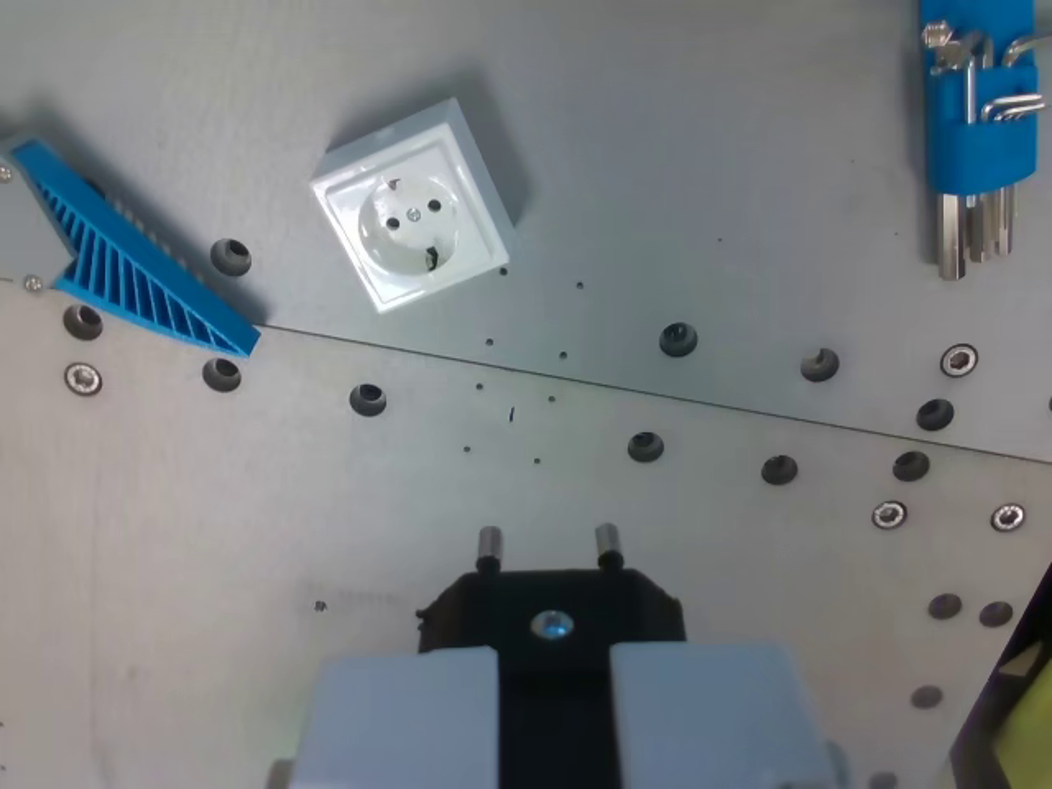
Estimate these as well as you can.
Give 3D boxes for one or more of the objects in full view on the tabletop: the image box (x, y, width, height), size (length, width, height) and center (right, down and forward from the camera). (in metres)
1. white power socket: [311, 99, 202, 213], [0.062, 0.062, 0.051], [-0.043, -0.081, 0.419] m

